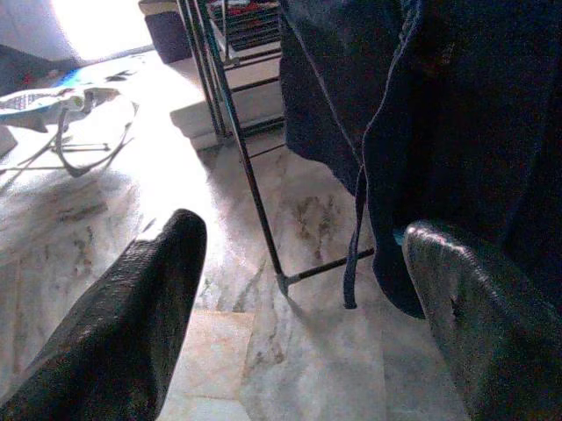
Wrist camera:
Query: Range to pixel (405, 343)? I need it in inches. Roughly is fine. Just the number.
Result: 31
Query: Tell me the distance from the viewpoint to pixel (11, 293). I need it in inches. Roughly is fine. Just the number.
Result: 41
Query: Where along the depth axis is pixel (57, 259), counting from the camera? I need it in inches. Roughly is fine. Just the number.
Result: 44
